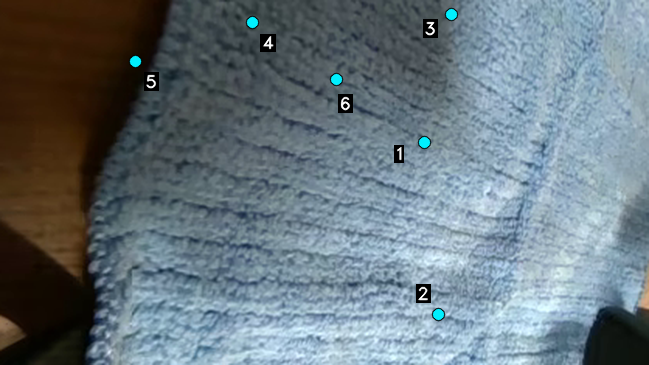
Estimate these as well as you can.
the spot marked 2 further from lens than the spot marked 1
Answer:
yes
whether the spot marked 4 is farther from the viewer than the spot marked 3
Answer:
no
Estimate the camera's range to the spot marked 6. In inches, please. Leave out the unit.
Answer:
4.5
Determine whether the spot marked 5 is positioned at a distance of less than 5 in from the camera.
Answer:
yes
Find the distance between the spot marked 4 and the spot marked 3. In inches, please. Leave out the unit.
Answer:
2.5
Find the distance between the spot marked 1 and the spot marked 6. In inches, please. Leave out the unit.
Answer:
1.6
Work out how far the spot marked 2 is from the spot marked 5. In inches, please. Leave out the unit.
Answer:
5.1
